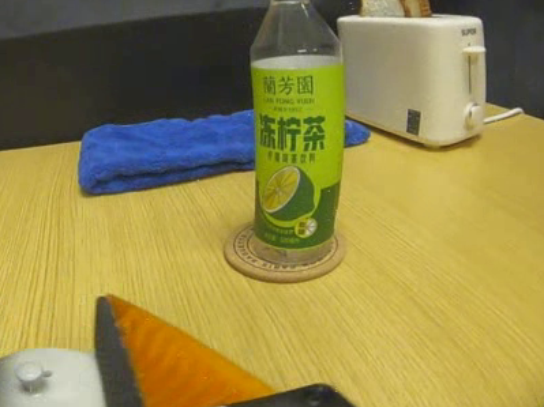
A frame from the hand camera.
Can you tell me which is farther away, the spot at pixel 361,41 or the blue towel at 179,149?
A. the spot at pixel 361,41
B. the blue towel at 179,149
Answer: A
